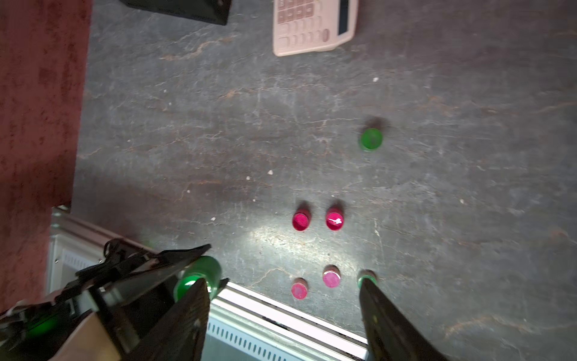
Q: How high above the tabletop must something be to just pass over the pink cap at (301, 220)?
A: The top of the pink cap at (301, 220) is 3.1 cm above the tabletop.
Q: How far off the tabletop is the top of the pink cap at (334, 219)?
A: Measured up from the tabletop, the highest point of the pink cap at (334, 219) is at 3.0 cm.
